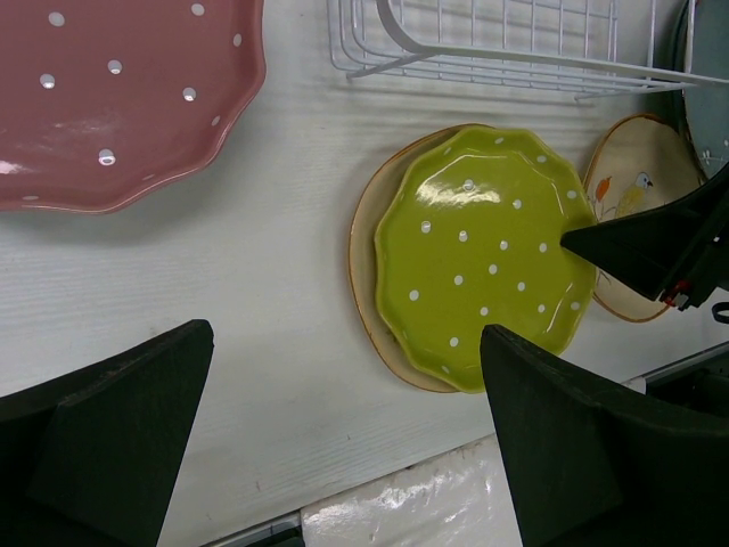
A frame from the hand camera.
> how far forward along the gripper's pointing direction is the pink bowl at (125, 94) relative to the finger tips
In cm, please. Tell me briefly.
Approx. 12.4 cm.
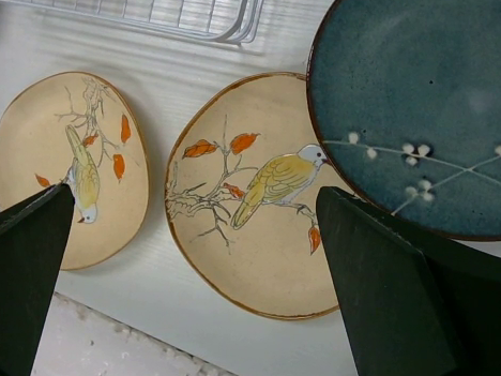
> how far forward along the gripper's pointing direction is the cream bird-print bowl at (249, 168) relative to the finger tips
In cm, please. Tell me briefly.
Approx. 13.9 cm.
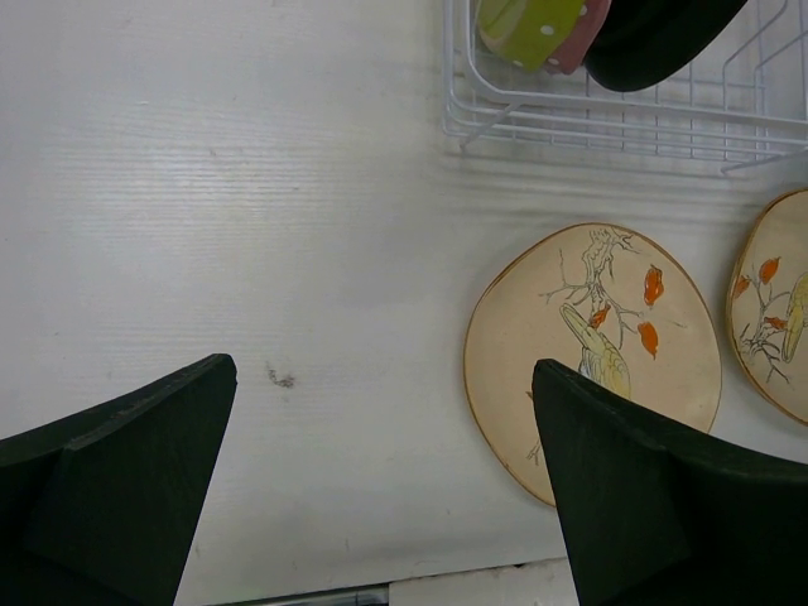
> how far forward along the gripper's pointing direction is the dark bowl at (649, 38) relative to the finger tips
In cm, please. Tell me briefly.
Approx. 19.8 cm.
